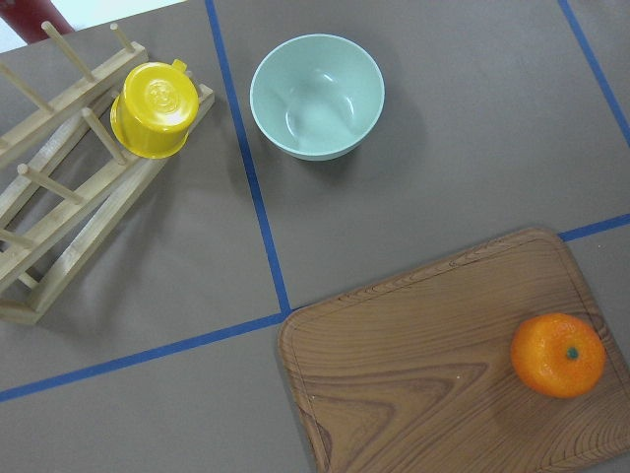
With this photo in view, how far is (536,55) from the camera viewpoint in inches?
20.35

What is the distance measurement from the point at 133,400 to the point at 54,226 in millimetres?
184

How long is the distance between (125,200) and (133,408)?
211mm

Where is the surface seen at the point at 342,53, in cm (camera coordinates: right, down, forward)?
(2.8, -19.4, 48.0)

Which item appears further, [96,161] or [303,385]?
[96,161]

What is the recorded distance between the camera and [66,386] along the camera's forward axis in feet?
1.503

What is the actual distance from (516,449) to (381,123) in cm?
34.9

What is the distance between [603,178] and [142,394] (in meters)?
0.519

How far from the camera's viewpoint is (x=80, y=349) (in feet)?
1.530

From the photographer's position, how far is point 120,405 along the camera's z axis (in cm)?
45.0

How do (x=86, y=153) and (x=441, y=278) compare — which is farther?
(x=86, y=153)

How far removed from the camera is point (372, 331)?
44.3cm

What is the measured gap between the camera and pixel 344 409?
0.427 m

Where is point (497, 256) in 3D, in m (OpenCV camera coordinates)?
(0.181, 0.017, 0.455)

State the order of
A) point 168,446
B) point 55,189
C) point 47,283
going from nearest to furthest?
1. point 55,189
2. point 168,446
3. point 47,283

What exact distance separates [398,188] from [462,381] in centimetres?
20.3

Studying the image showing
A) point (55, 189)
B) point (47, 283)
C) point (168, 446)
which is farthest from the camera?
point (47, 283)

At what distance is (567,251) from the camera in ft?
1.489

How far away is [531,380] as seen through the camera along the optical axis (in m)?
0.391

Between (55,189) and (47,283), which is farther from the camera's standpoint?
(47,283)

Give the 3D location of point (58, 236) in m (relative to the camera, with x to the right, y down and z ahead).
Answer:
(-0.239, -0.002, 0.425)

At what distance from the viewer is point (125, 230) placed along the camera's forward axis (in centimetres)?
49.5

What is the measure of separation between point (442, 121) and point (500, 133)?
0.063 m
